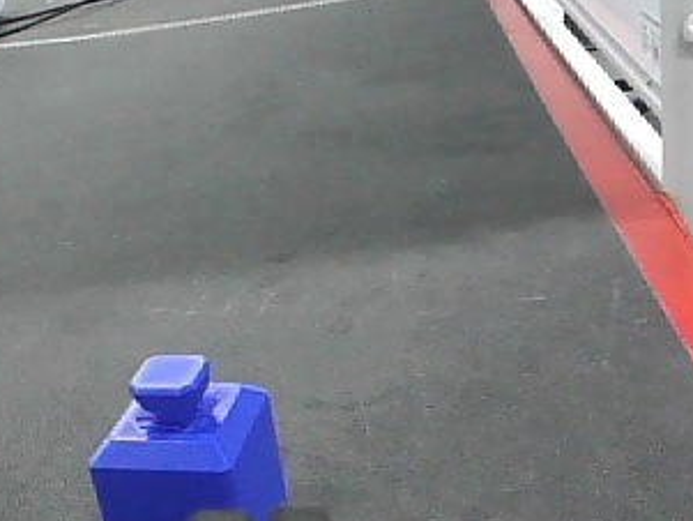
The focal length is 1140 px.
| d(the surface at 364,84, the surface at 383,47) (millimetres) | 121 |
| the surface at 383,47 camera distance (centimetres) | 107.3 |
